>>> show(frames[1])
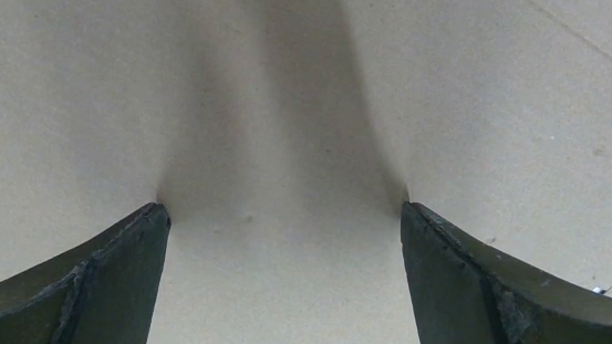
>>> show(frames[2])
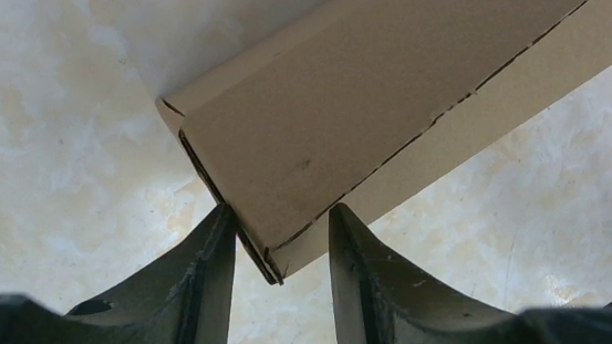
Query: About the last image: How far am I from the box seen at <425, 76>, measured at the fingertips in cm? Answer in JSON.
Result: {"value_cm": 7}
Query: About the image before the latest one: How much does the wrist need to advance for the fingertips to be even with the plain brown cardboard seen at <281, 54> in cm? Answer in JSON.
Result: {"value_cm": 3}
